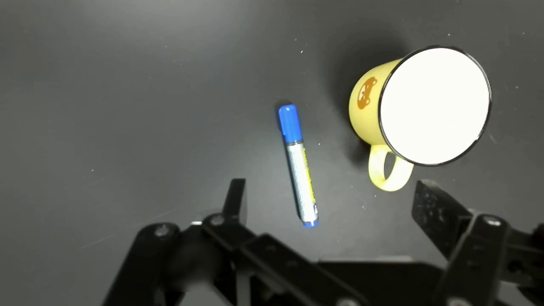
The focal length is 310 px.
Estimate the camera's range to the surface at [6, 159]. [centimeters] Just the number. 29.5
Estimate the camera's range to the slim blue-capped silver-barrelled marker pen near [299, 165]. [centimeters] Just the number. 31.6
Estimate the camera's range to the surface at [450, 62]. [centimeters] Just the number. 24.3
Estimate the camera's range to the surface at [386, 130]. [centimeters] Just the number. 24.6
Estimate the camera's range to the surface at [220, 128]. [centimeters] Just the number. 31.5
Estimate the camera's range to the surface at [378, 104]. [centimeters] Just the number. 24.2
